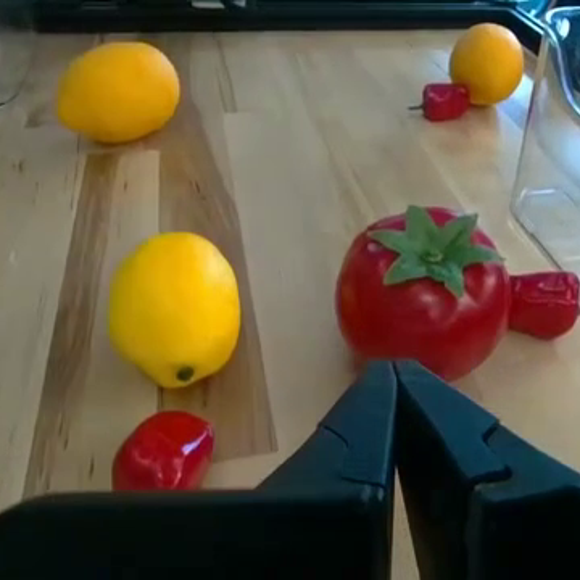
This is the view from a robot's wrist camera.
**If a cursor that belongs on the tomato at (422, 290) sat on the yellow lemon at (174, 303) instead, which way would it be off, right or left?**
Left

**After mirroring the image horizontally, which of the two has the smaller x coordinate, the yellow lemon or the tomato at (422, 290)?**
The tomato

